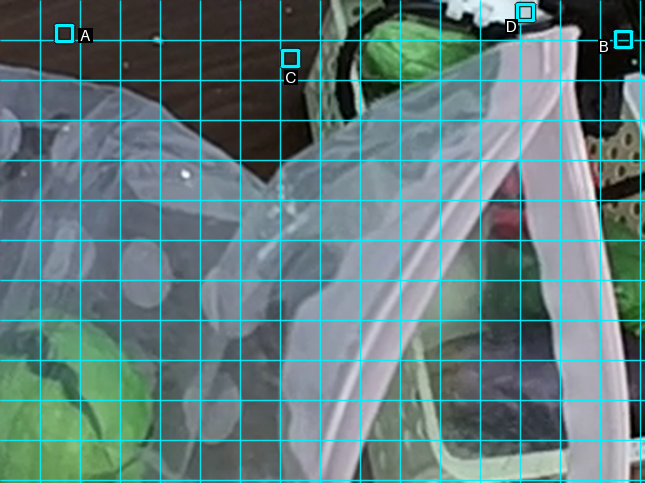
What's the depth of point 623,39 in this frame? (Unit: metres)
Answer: 0.323
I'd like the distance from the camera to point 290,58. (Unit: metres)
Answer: 0.505
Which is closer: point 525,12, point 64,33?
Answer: point 525,12
